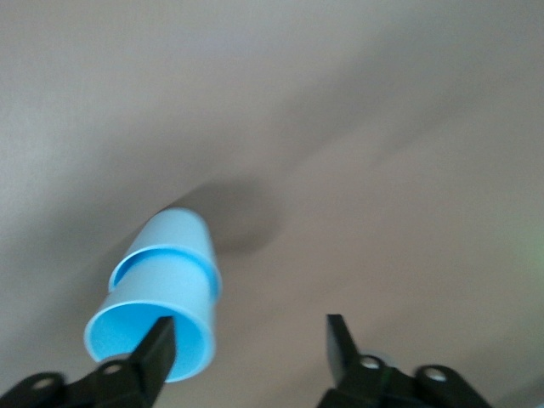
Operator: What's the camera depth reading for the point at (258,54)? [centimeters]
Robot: Roughly 25.0 centimeters.
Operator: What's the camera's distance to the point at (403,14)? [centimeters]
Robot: Roughly 25.4 centimeters.
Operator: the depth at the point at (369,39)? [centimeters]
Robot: It's roughly 25.7 centimeters from the lens.
